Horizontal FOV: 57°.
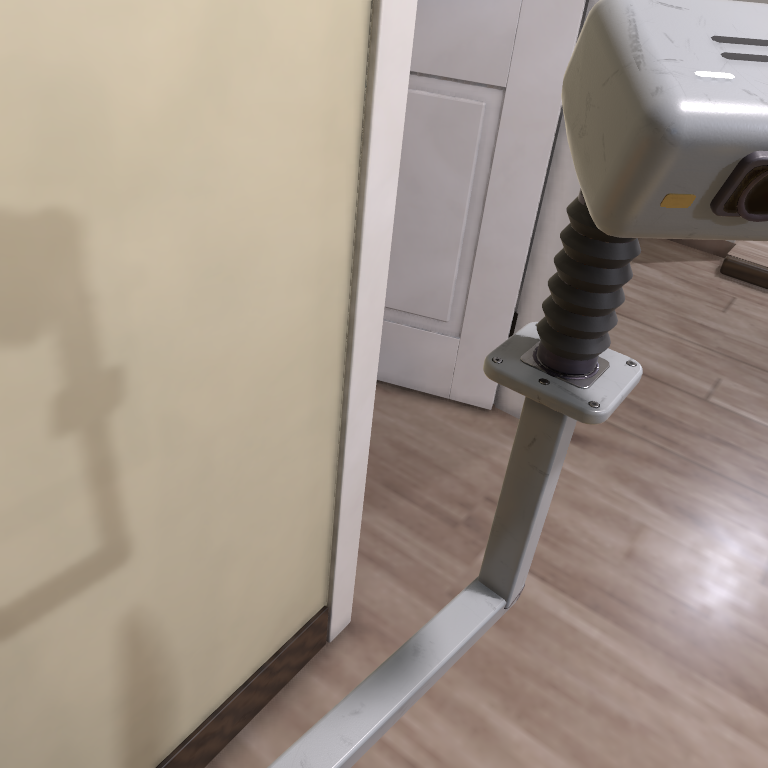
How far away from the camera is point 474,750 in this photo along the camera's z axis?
113.8cm

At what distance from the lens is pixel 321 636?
123.4 centimetres

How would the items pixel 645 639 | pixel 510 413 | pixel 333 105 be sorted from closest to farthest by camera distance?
pixel 333 105
pixel 645 639
pixel 510 413

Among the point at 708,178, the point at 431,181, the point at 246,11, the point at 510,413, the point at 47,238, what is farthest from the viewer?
the point at 510,413

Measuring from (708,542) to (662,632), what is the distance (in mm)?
303

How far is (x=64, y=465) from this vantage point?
24.34 inches

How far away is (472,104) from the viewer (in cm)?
147.5

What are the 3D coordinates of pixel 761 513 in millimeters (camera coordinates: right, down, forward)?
(882, 302, 1659)

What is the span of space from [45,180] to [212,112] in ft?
0.511

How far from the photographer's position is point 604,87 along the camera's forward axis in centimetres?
20.9

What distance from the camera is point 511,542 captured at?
402mm

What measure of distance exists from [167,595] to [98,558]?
0.146m

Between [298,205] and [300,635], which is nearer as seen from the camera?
[298,205]

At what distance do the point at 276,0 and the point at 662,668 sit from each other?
4.086ft

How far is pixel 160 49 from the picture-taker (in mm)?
526

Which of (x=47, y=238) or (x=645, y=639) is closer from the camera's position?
(x=47, y=238)

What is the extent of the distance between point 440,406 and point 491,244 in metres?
0.468

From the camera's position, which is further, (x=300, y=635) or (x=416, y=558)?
(x=416, y=558)

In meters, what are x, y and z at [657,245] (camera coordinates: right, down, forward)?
(1.127, -0.571, 2.928)

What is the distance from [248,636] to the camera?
40.71 inches

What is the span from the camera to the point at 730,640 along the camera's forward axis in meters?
1.359

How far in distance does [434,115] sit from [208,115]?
102.0 centimetres

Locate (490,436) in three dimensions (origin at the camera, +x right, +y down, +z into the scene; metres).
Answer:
(0.270, 0.133, 1.798)
